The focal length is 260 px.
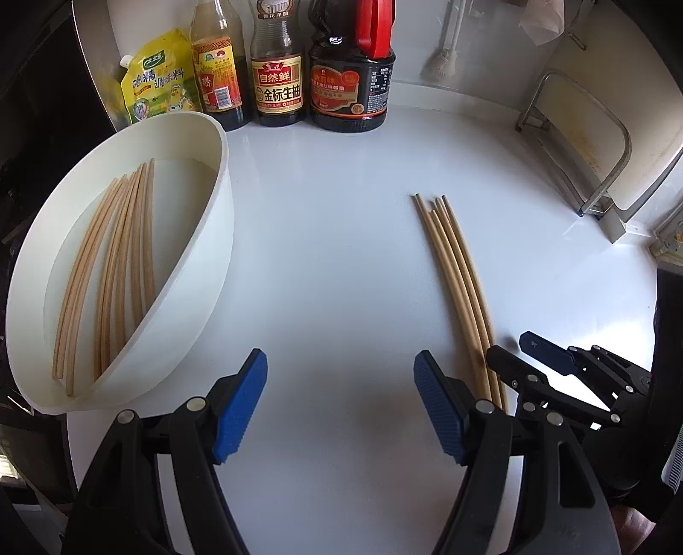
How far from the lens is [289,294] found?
0.622 ft

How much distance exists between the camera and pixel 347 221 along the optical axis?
0.726ft

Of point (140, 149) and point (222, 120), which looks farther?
point (222, 120)

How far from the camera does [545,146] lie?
0.295m

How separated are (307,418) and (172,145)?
29.2 centimetres

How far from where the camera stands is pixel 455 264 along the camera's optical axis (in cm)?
20.1

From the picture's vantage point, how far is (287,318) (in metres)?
0.182

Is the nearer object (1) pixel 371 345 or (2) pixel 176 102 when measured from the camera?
(1) pixel 371 345

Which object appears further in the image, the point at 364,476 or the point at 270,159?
the point at 270,159

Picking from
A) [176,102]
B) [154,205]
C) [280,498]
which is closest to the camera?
[280,498]

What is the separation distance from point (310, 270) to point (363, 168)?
0.435ft

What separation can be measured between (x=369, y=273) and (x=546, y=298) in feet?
0.595

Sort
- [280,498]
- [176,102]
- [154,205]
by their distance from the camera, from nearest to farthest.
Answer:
[280,498], [154,205], [176,102]

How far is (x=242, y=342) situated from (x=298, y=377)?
0.047 metres

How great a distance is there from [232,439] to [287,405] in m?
0.091

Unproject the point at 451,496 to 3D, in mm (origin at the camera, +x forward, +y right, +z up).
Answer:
(128, 78, -149)

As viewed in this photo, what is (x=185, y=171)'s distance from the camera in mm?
214

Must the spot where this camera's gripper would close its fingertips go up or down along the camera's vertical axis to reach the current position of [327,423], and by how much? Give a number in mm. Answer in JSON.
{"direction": "down", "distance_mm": 54}

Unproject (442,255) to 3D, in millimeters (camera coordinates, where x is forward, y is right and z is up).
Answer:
(208, 85, 26)

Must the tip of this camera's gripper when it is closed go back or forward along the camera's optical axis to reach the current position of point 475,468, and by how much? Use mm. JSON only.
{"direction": "back", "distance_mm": 83}

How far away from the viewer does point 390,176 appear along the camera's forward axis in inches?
9.87

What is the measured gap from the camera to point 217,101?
23.7 centimetres

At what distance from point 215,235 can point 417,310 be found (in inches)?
5.79

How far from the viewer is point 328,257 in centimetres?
20.5

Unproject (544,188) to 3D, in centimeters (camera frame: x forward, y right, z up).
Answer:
(27.5, 29.5, 14.2)

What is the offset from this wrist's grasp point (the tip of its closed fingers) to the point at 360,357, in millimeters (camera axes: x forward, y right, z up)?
(42, 14, -13)

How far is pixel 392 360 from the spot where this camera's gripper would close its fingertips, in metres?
0.057
